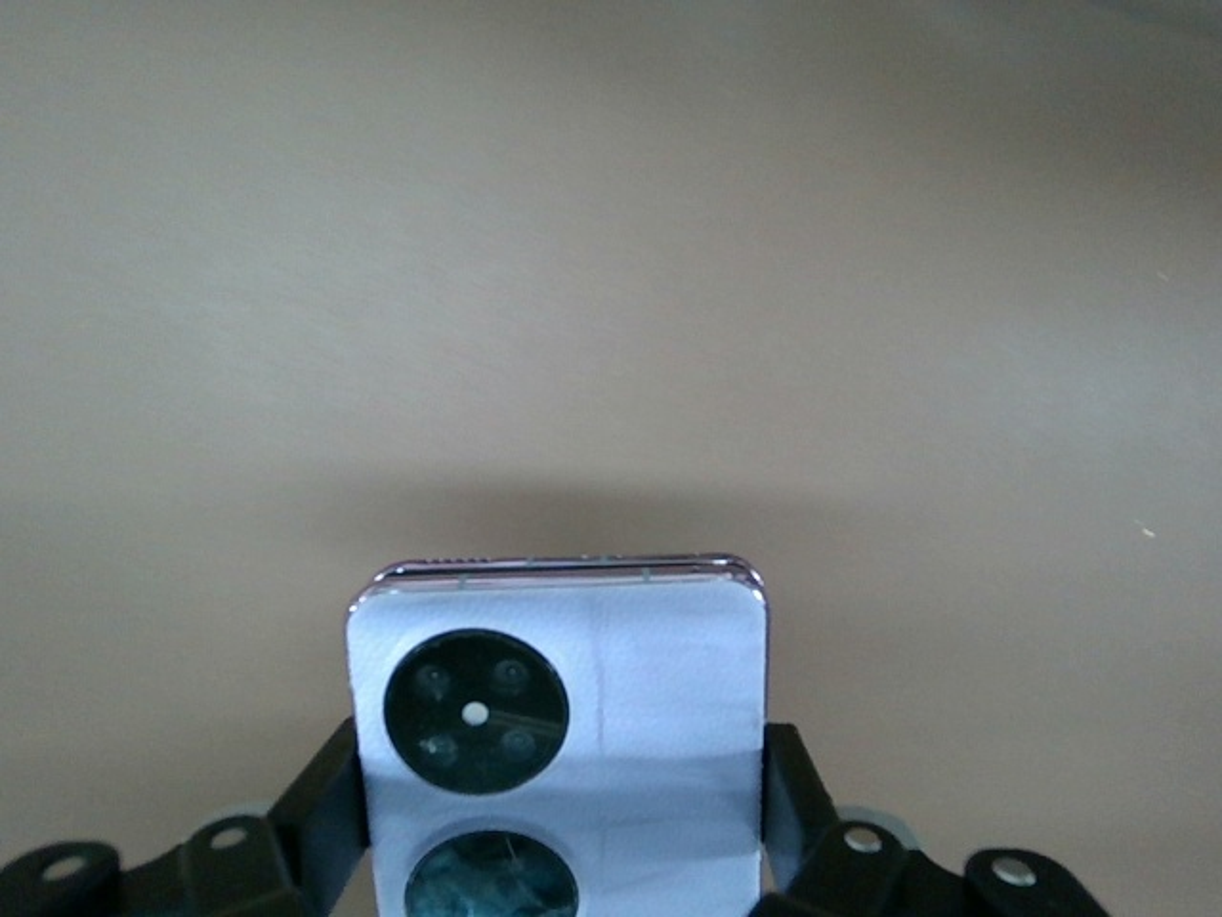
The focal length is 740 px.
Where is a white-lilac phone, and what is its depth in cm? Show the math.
Pixel: (562, 711)
Endpoints: (358, 735), (762, 735)
Size in the image = 762 − 358 = 404 px
Physical size ≈ 7.3 cm
Distance = focal length × physical size ÷ size in the image = 740 × 7.3 ÷ 404 = 13.4 cm
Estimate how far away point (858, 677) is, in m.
0.37
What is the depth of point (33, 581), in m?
0.30
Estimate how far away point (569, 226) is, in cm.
32.1
